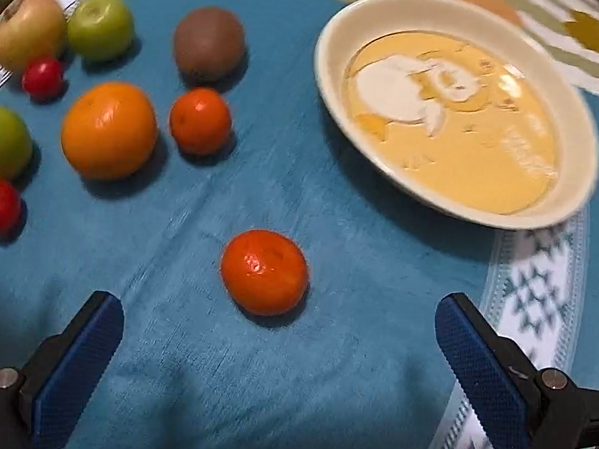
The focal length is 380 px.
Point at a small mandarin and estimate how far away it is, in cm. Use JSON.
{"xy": [265, 271], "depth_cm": 15.3}
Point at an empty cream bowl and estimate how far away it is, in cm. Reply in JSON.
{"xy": [578, 139], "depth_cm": 19.8}
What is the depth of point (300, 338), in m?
0.167
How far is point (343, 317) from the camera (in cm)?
17.2
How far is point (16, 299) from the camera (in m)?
0.173
